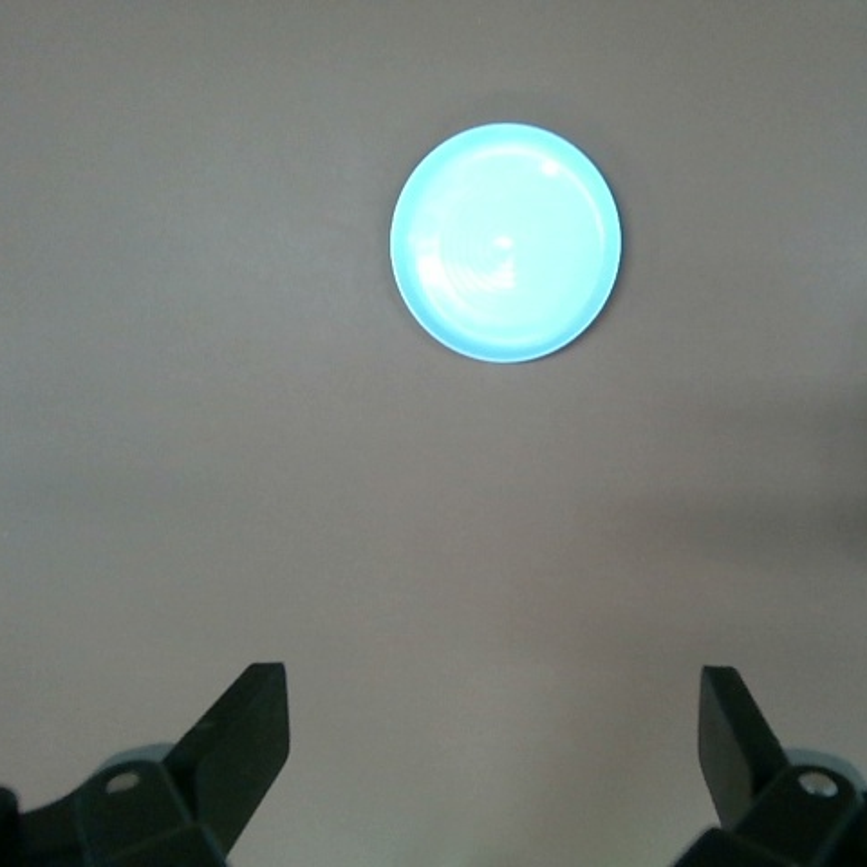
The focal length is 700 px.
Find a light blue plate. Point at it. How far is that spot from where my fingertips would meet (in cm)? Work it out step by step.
Where the fingertips would meet: at (492, 705), depth ≈ 16.4 cm
Light blue plate: at (504, 230), depth ≈ 56.7 cm
Forward = object depth - fingertip depth = 56.7 - 16.4 = 40.3 cm
Right of the fingertips ≈ -1.6 cm
Down from the fingertips ≈ -23.3 cm
Total distance = √(forward² + right² + down²) = √(40.3² + (-1.6)² + (-23.3)²) = 46.6 cm
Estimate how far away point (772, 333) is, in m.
0.571
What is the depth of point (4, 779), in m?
0.694
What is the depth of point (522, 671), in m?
0.635
